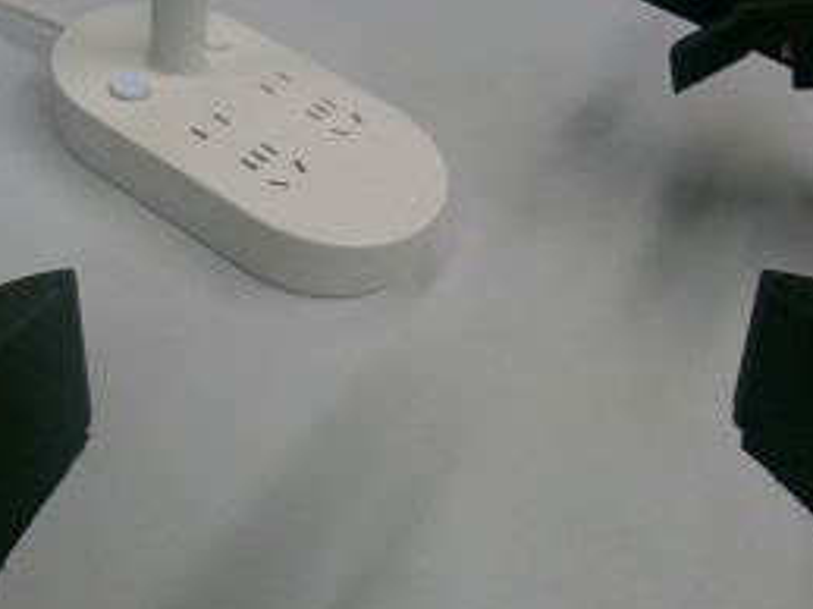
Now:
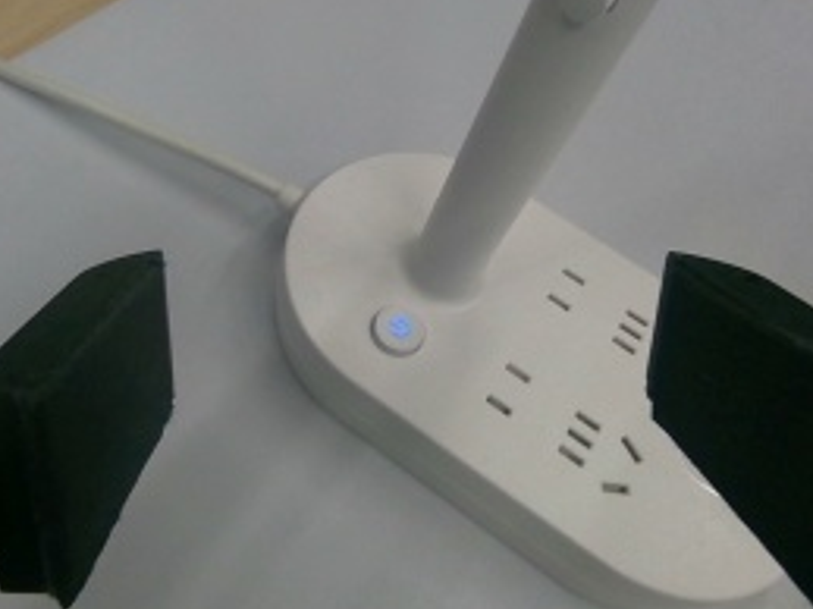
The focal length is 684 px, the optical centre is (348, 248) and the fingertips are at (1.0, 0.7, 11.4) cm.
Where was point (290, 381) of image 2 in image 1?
[57, 144]
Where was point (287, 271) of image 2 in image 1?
[51, 53]
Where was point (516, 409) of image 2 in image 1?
[212, 137]
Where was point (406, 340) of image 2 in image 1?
[134, 91]
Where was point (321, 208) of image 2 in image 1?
[85, 25]
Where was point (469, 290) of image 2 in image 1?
[190, 68]
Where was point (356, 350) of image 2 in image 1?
[95, 96]
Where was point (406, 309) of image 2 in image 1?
[140, 77]
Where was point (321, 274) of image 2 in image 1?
[78, 57]
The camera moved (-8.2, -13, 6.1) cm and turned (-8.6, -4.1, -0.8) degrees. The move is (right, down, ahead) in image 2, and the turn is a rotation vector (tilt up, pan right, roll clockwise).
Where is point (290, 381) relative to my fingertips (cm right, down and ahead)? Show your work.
Same point in image 1: (57, 144)
Lens distortion: small
Corrected for the turn = (57, 144) rotated by (8.6, 4.1, 0.8) degrees = (106, 36)
Shift in y = 36 - 381 = -345 px
Pixels from centre = 36 - 248 = -212 px
Depth = (focal length · move down - pixels from centre · move ahead) / shift = (684 · (-13) - (-212) · 6.1) / (-345) = (-8892 - (-1293.2)) / (-345) = -7598.8 / (-345) = 22.0 cm
Right of the camera = (x - centre x) · depth / focal length = (290 - 348) · 22.0 / 684 = -1.9 cm
Down from the camera = (y - centre y) · depth / focal length = (381 - 248) · 22.0 / 684 = 4.3 cm
From the fingertips = (right, down, depth) - fingertips = (-1.9, 4.3, 22.0) - (1.0, 0.7, 11.4) = (-2.9, 3.6, 10.6) cm
Would the fingertips close on that exact spot? no
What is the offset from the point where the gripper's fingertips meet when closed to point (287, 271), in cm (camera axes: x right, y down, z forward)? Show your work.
Same point in image 1: (51, 53)
Lens distortion: small
Corrected for the turn = (51, 53) rotated by (8.6, 4.1, 0.8) degrees = (96, -60)
Shift in y = -60 - 271 = -331 px
Pixels from centre = -60 - 248 = -308 px
Depth = (focal length · move down - pixels from centre · move ahead) / shift = (684 · (-13) - (-308) · 6.1) / (-331) = (-8892 - (-1878.8)) / (-331) = -7013.2 / (-331) = 21.2 cm
Right of the camera = (x - centre x) · depth / focal length = (287 - 348) · 21.2 / 684 = -1.9 cm
Down from the camera = (y - centre y) · depth / focal length = (271 - 248) · 21.2 / 684 = 0.7 cm
From the fingertips = (right, down, depth) - fingertips = (-1.9, 0.7, 21.2) - (1.0, 0.7, 11.4) = (-2.9, 0.0, 9.8) cm
Would the fingertips close on that exact spot? no
